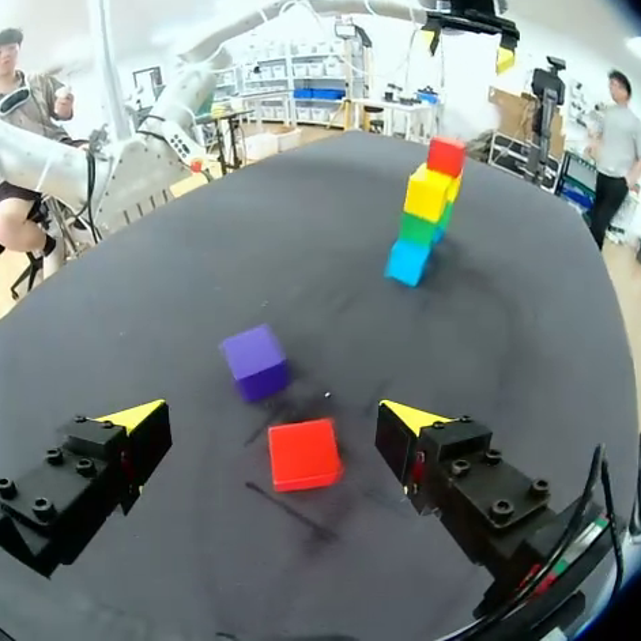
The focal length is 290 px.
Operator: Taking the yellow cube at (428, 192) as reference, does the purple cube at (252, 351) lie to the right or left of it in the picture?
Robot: left
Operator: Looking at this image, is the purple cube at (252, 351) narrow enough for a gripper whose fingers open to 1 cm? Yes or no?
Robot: No
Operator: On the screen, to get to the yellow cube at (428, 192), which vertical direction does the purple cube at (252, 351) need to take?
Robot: up
